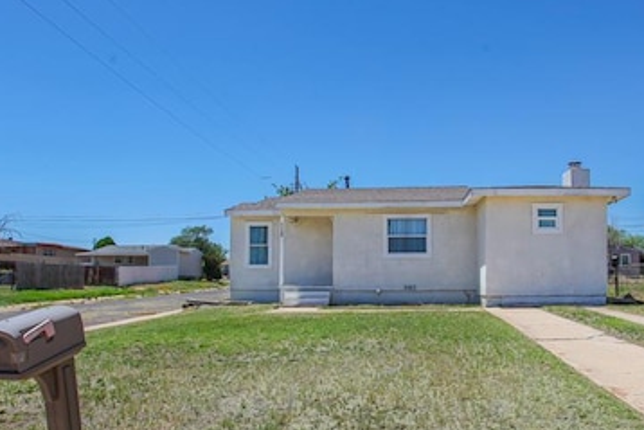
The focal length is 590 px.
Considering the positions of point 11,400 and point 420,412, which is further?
point 11,400

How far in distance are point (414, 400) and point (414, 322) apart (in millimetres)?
5998

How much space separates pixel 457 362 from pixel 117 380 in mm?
3857

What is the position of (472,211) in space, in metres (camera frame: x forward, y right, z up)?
(16.34, 4.26, 0.09)

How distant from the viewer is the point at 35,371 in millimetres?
2976

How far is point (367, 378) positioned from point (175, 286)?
3658 centimetres

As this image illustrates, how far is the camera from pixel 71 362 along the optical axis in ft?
11.1

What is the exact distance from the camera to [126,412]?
5.35m

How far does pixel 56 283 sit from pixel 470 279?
86.5 feet

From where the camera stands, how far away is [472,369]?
6.31 metres

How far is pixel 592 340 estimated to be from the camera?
327 inches

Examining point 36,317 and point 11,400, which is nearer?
point 36,317

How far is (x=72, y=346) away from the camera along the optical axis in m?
3.34

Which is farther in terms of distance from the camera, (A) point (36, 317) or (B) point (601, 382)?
(B) point (601, 382)

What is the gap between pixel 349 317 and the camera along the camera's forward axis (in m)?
12.6

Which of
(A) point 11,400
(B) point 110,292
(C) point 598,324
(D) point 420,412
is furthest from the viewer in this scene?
(B) point 110,292

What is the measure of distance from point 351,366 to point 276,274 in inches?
470

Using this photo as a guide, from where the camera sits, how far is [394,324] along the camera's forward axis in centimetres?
1086

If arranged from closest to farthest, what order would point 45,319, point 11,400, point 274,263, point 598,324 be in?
point 45,319, point 11,400, point 598,324, point 274,263

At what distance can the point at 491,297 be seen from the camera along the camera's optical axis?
14635 millimetres

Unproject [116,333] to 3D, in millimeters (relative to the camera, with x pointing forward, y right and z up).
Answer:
(11959, -3933, -2344)

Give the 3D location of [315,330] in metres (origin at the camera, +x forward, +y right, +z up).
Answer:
(10.51, -0.09, -2.07)

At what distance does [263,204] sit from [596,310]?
10589 millimetres
